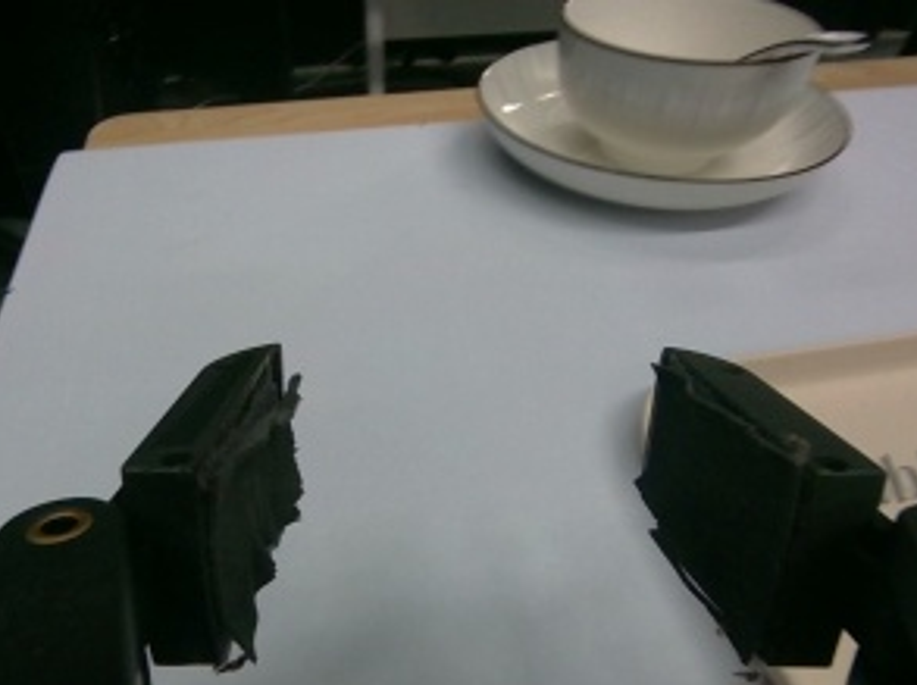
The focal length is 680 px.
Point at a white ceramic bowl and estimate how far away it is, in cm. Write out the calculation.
Location: (668, 98)
Endpoints: (564, 87), (802, 87)
Size in pixels = 802 - 564 = 238 px
Real size ≈ 9.8 cm
Depth = focal length × real size / size in pixels = 680 × 9.8 / 238 = 28.0 cm
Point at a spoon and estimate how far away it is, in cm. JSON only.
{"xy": [827, 42], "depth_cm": 29.0}
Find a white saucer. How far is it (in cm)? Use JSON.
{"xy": [718, 179], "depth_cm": 28.0}
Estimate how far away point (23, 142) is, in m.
1.29
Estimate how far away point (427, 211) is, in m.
0.32
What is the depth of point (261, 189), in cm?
33.7
